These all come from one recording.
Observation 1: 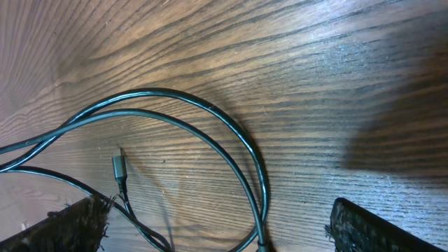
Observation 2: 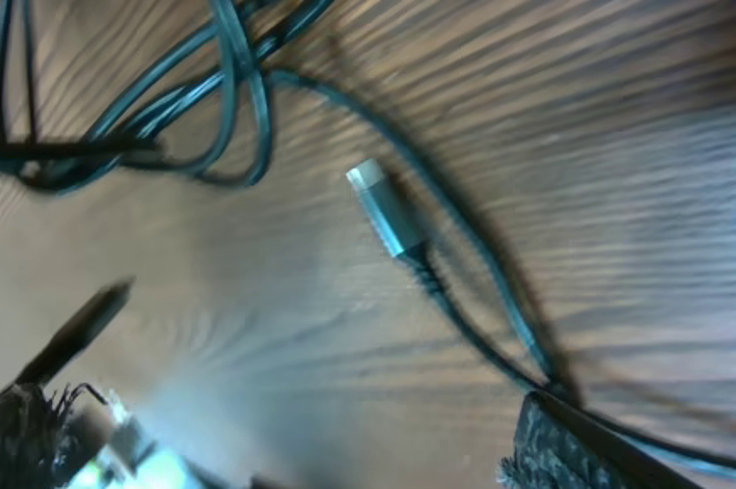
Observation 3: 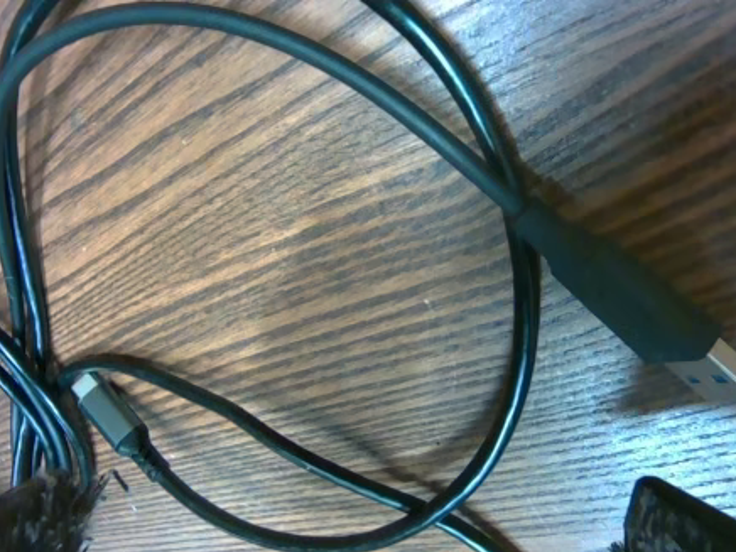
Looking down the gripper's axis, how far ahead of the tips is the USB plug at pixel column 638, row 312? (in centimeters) 0.9 cm
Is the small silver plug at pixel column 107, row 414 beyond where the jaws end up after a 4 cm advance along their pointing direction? yes
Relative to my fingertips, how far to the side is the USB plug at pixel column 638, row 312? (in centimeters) 4.5 cm to the right
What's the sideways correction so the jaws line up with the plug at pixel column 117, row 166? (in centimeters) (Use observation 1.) 10.5 cm to the left
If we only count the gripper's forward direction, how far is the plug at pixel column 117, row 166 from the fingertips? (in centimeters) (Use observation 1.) 11.7 cm
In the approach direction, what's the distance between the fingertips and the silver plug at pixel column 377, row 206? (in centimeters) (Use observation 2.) 7.4 cm
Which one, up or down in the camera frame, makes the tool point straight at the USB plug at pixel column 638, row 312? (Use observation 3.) up
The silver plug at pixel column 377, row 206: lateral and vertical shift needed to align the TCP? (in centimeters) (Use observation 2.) 2.4 cm to the right / 0.8 cm up
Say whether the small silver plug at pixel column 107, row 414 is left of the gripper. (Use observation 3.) yes
